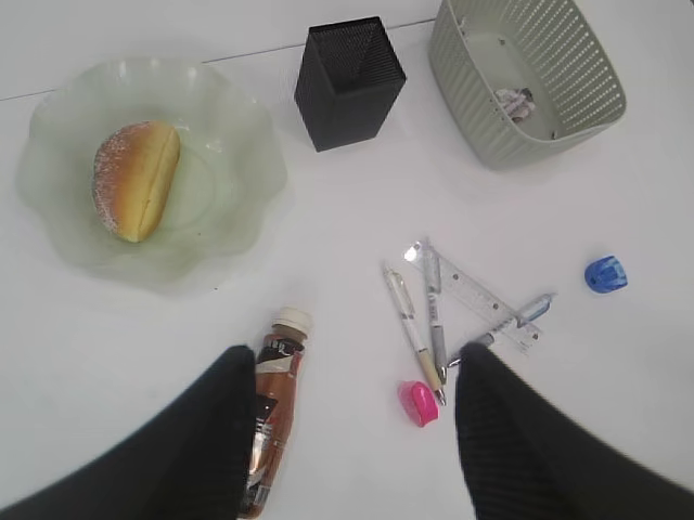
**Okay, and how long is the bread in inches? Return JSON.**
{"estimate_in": 4.1}

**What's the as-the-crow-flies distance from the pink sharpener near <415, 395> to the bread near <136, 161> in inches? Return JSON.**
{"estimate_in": 12.4}

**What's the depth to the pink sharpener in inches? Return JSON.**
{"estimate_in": 18.6}

